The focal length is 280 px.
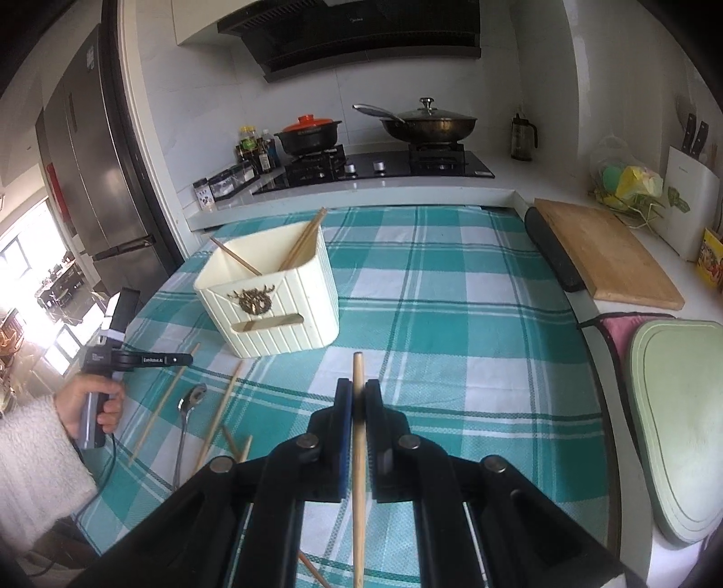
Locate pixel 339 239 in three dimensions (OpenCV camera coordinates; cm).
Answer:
(-3.7, -15.9, 58.6)

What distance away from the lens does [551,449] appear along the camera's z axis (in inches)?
8.06

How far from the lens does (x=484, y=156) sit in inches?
33.93

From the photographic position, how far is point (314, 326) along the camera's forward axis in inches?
13.27

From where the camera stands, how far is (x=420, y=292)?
1.364ft

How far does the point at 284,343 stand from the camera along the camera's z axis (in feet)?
1.16

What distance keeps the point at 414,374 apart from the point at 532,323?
0.19 m

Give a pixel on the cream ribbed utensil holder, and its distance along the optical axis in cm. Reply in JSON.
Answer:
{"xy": [280, 312], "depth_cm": 31.6}

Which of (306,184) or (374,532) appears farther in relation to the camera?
(306,184)

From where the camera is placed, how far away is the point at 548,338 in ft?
1.01

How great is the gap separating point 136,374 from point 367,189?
664 millimetres

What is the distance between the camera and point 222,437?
10.93 inches

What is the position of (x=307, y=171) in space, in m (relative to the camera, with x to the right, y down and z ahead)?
(-0.173, -0.492, 0.871)

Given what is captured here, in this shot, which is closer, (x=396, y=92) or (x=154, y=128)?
(x=154, y=128)

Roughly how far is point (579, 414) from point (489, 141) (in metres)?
1.15

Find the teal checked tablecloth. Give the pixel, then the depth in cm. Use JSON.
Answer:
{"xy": [452, 317], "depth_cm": 36.6}

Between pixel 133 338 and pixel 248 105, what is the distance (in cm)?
118.3

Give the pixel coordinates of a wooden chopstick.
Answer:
(358, 457)

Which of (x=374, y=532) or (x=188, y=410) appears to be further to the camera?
(x=188, y=410)

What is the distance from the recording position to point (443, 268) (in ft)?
1.48
